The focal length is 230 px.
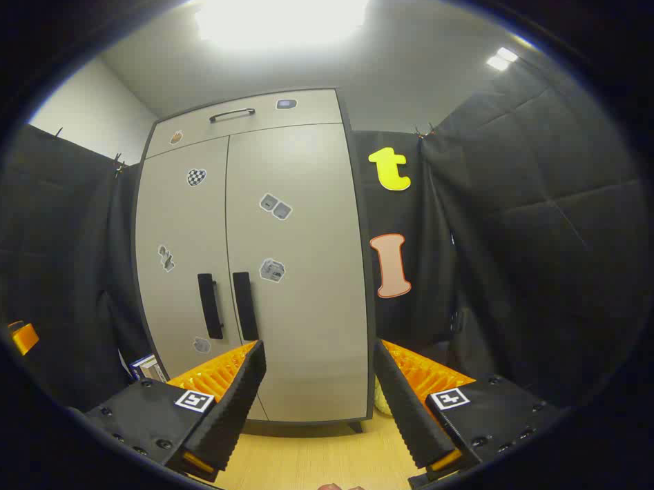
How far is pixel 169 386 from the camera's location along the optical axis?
60 mm

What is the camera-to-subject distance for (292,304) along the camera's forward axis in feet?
1.268

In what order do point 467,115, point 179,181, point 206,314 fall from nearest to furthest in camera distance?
point 206,314 → point 179,181 → point 467,115

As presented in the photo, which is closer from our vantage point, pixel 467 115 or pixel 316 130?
pixel 316 130

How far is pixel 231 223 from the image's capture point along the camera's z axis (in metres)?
0.394

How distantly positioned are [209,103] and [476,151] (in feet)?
3.163

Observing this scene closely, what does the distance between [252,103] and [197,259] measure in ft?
1.456

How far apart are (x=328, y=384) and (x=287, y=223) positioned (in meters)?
0.376

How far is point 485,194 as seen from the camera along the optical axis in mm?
687

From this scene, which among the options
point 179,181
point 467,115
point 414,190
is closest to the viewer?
point 179,181

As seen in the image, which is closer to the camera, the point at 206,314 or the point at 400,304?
the point at 206,314

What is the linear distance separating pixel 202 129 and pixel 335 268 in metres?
0.488

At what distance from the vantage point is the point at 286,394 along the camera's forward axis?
1.220 ft

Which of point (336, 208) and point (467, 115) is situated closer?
point (336, 208)

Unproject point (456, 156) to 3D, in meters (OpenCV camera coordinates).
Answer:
(0.593, -0.460, 0.820)

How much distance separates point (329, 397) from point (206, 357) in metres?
0.283

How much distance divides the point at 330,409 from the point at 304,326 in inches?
10.02

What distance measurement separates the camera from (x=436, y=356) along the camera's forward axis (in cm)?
89.5

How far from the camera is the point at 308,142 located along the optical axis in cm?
41.6

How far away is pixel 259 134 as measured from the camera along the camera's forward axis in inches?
16.34

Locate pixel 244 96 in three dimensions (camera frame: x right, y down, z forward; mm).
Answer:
(-213, -446, 436)

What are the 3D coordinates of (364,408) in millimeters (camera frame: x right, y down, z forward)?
(90, 424, 375)

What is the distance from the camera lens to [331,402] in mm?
374
